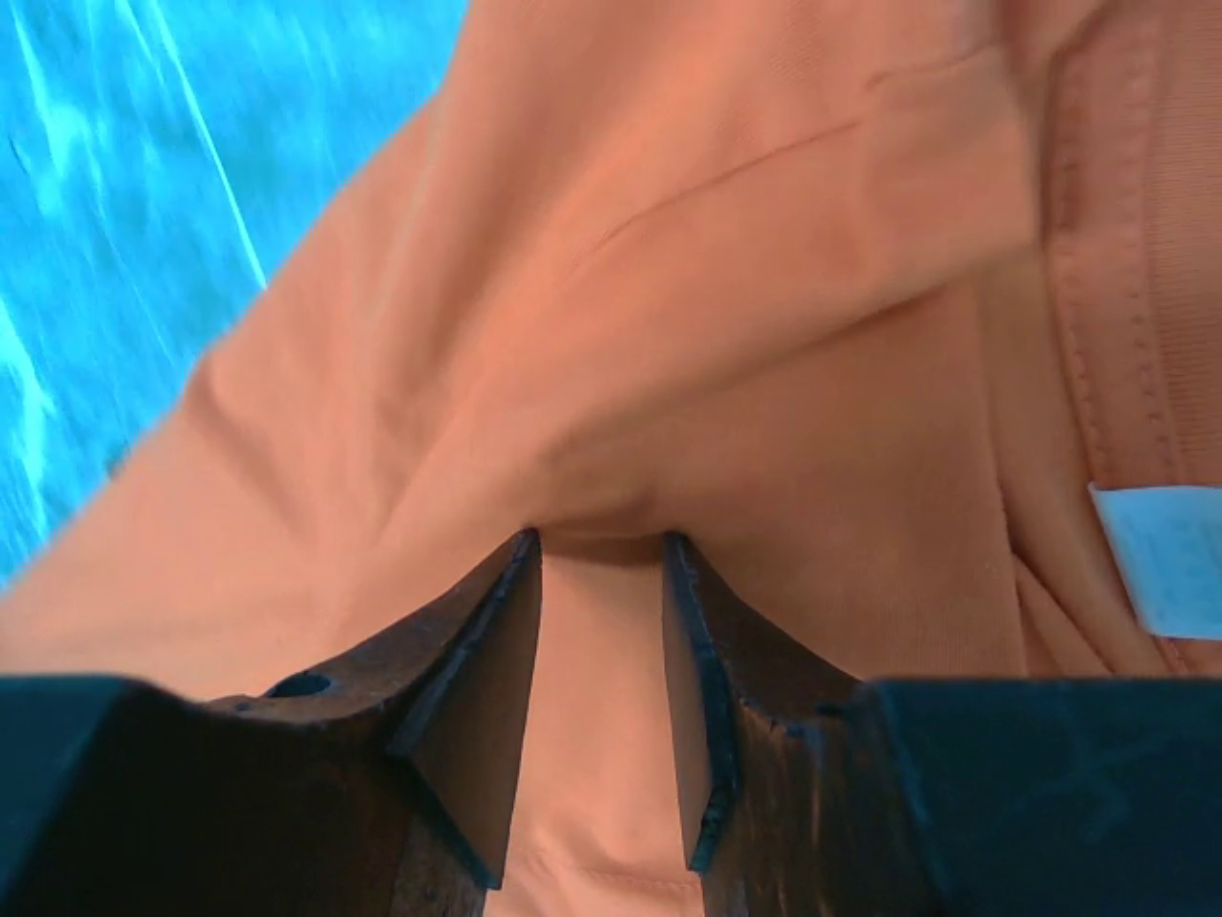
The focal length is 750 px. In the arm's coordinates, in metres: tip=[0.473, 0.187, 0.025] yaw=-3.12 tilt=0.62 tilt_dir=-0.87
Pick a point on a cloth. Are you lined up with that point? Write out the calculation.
Cloth: pixel (764, 287)
Spot straight below the gripper: (599, 547)
Offset right in the picture: about 0.031 m
Offset up in the picture: about 0.054 m
Picture right, in the arm's axes = (cos(yaw), sin(yaw)) = (cos(-3.12), sin(-3.12)) = (-1.000, -0.022)
Picture up, in the arm's axes = (-sin(yaw), cos(yaw)) = (0.022, -1.000)
Move = offset right * picture right + offset up * picture up = 0.031 * (-1.000, -0.022) + 0.054 * (0.022, -1.000) = (-0.030, -0.055) m
Goal = tip + move = (0.473, 0.187) + (-0.030, -0.055) = (0.443, 0.132) m
Length of the move = sqrt((-0.030)^2 + (-0.055)^2) = 0.063 m
Lined up (within 0.02 m)? 0.063 >= 0.02, so no
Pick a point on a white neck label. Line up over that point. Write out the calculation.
White neck label: pixel (1158, 554)
Spot straight below the gripper: (599, 547)
Offset right in the picture: about 0.091 m
Offset up in the picture: about 0.019 m
Picture right, in the arm's axes = (cos(yaw), sin(yaw)) = (cos(-3.12), sin(-3.12)) = (-1.000, -0.022)
Picture up, in the arm's axes = (-sin(yaw), cos(yaw)) = (0.022, -1.000)
Move = offset right * picture right + offset up * picture up = 0.091 * (-1.000, -0.022) + 0.019 * (0.022, -1.000) = (-0.091, -0.021) m
Goal = tip + move = (0.473, 0.187) + (-0.091, -0.021) = (0.382, 0.166) m
Length of the move = sqrt((-0.091)^2 + (-0.021)^2) = 0.093 m
Lined up to begin with (within 0.02 m)? 0.093 >= 0.02, so no
